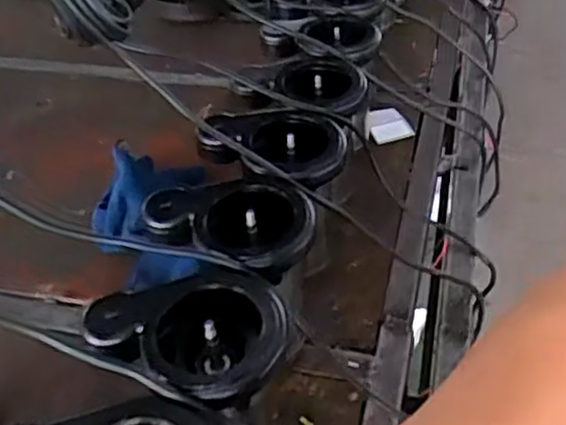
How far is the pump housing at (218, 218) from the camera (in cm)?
68.1
